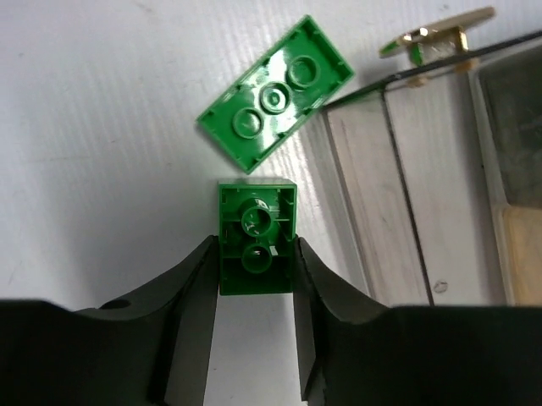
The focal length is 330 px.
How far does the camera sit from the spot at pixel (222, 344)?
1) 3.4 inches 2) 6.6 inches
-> 2
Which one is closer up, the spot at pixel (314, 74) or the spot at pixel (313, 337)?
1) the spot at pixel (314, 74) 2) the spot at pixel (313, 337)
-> 2
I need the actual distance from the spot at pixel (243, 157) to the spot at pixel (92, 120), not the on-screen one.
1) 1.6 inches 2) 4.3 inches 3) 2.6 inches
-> 3
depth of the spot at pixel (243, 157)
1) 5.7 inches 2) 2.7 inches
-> 1
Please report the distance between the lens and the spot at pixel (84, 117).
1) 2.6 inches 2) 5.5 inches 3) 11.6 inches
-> 2
